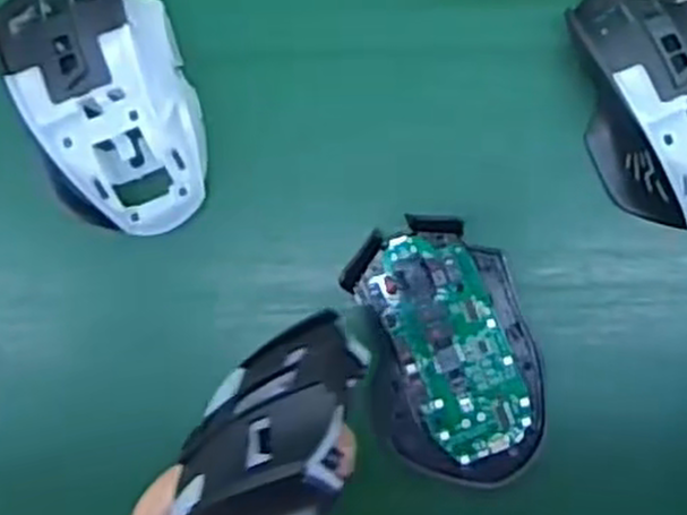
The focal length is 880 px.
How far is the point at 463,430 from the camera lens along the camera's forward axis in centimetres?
37.3

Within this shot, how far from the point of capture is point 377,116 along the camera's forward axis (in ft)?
1.701

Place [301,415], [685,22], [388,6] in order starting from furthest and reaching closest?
[388,6]
[685,22]
[301,415]

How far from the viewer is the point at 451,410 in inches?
14.70

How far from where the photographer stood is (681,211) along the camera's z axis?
357 millimetres

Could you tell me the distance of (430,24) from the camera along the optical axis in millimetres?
497

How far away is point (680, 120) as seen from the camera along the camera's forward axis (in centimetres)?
34.2

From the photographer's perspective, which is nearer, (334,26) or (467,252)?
(467,252)

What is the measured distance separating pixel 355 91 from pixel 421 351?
0.196 meters

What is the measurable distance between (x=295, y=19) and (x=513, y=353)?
0.230 m

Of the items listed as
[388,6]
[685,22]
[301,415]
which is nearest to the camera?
[301,415]

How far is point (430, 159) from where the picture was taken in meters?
0.529

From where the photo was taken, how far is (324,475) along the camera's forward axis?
0.208 meters

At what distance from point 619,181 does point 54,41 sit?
23.9 centimetres

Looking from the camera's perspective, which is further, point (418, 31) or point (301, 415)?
point (418, 31)

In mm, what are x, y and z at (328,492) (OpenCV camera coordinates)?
(-3, 56, 209)

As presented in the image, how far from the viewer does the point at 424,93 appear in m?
0.514

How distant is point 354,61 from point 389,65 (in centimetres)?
2.0

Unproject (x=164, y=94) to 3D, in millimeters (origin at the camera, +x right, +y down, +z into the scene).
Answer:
(-72, -67, 371)

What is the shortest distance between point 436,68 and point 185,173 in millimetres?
189

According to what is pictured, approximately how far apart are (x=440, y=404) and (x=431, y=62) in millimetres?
221

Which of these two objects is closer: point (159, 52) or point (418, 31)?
point (159, 52)

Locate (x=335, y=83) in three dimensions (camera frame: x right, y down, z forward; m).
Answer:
(-0.004, -0.100, 0.508)
